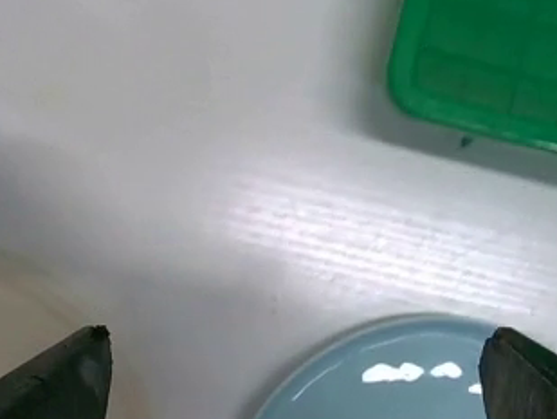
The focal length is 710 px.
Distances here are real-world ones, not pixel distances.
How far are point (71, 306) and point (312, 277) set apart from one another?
0.373 ft

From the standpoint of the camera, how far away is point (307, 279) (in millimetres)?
336

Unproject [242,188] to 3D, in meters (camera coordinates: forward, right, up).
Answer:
(0.339, -0.017, 0.010)

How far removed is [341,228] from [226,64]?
0.313 ft

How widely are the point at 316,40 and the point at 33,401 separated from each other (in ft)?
0.88

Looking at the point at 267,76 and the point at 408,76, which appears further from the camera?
the point at 267,76

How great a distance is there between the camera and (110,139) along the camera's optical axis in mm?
339

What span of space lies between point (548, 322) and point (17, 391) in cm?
28.9

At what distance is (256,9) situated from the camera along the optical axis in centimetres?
34.5

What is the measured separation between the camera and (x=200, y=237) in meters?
0.34

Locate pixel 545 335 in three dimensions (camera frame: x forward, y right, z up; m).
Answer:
(0.338, 0.130, -0.061)

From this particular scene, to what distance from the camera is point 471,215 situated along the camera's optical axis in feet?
1.12

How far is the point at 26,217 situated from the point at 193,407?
0.12 m

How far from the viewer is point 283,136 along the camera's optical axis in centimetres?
34.1

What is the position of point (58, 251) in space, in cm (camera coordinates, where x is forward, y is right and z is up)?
(33.5, -10.2, -2.0)

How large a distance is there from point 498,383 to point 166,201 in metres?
0.23

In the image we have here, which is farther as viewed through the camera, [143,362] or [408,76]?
[143,362]

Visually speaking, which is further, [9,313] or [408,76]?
[9,313]

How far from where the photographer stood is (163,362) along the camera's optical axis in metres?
0.33

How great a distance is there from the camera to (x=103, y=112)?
339mm

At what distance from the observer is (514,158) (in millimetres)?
342
